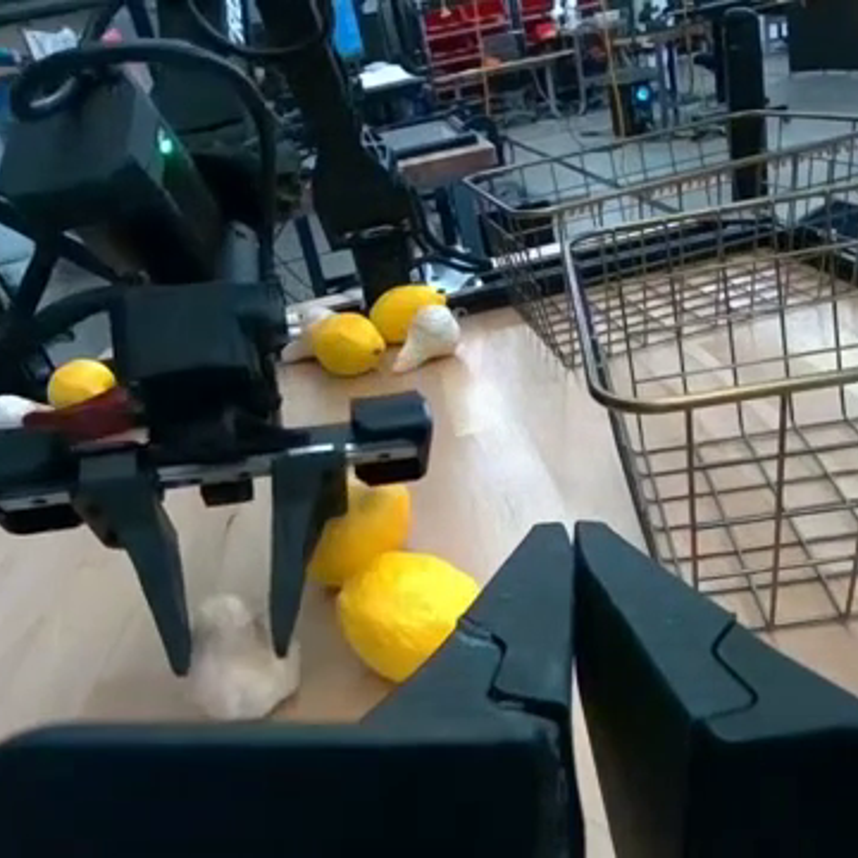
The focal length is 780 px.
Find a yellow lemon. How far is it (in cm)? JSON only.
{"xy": [346, 342], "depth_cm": 62.5}
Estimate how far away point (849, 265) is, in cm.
61.6
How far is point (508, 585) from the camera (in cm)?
8.3
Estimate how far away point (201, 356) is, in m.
0.274
